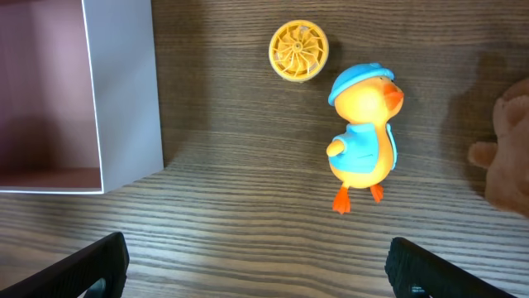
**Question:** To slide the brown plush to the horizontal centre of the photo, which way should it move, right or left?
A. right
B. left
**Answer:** B

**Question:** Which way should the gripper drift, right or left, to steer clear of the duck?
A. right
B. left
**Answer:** B

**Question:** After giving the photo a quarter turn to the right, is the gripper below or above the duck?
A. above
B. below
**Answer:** A

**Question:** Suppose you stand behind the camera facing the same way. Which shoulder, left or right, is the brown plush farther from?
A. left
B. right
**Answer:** A

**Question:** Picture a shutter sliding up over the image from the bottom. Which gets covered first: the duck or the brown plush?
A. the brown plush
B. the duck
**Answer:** A

